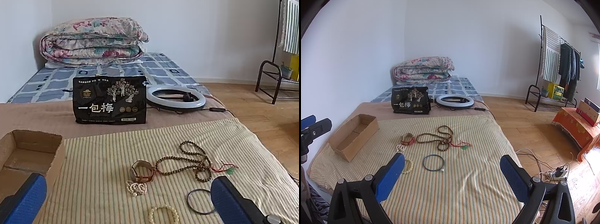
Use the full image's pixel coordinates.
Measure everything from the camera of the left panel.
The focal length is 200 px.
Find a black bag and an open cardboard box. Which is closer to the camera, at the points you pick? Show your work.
Black bag: pixel (109, 100), depth ~ 62.7 cm
Open cardboard box: pixel (13, 170), depth ~ 42.7 cm
Depths: 42.7 < 62.7
Closer to the camera: open cardboard box
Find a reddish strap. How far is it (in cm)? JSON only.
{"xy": [143, 170], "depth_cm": 46.0}
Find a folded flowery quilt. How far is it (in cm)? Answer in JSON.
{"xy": [94, 41], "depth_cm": 126.0}
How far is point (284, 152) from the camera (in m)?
0.959
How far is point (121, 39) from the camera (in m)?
1.265
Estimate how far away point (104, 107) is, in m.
0.630
